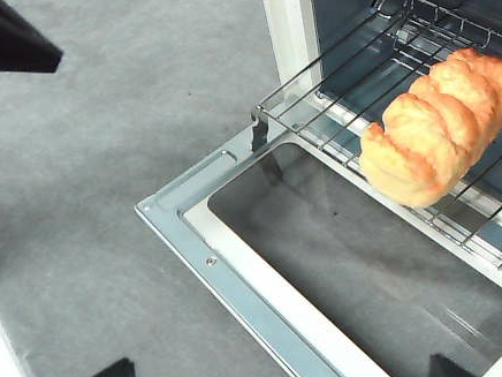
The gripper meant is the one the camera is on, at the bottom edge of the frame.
Prompt: How far is the bread from where the picture was taken? Give it in meters.
Response: Around 0.286 metres

Prompt: By how much, and which way, is the bread off to the side of the gripper? Give it in meters.
Response: 0.089 metres to the right

Prompt: in gripper frame, up/down to the bread? Give it in meters.
Response: 0.033 metres up

